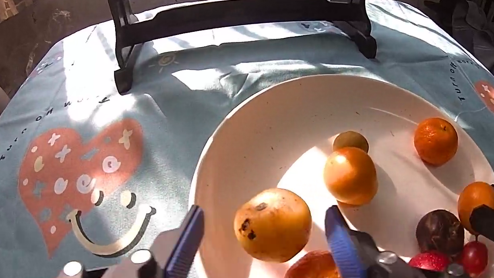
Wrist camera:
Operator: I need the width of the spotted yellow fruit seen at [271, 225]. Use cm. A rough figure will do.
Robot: 4 centimetres
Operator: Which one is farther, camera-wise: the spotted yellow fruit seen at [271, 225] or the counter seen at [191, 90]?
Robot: the counter
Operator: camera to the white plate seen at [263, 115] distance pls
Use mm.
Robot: 204 millimetres
